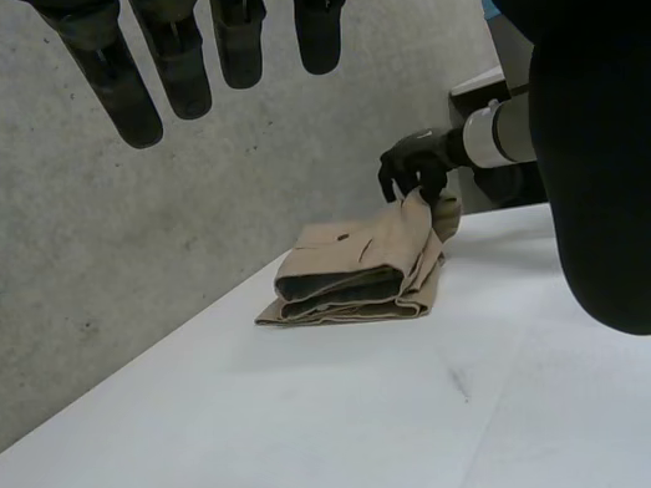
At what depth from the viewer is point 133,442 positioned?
475mm

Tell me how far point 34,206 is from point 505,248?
0.600 metres

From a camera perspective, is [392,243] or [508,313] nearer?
[508,313]

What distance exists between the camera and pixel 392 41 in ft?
4.654

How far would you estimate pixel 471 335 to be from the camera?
44.2cm

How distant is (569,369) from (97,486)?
0.405m

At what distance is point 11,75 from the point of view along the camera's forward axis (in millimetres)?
631

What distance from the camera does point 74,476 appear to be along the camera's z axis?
0.457m

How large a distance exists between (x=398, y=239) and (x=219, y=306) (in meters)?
0.365

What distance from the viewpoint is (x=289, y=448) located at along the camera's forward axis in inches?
14.95

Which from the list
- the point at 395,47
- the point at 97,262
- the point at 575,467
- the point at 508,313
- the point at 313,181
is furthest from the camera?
the point at 395,47

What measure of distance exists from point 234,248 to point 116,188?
235 mm

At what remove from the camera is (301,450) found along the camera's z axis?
373mm

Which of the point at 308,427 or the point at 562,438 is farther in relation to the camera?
the point at 308,427

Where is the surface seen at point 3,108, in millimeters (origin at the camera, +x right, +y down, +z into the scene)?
(-405, -170, 618)

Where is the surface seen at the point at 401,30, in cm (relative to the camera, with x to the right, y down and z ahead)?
(22.8, -64.2, 146.8)

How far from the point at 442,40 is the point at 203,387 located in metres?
1.556

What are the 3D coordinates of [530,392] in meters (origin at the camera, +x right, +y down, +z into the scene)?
(0.147, 0.107, 0.344)

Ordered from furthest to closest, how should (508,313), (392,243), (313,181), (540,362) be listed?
(313,181)
(392,243)
(508,313)
(540,362)

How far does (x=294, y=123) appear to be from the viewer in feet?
3.431

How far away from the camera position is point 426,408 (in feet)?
1.208

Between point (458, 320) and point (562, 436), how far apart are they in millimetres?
185

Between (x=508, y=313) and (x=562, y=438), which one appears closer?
(x=562, y=438)
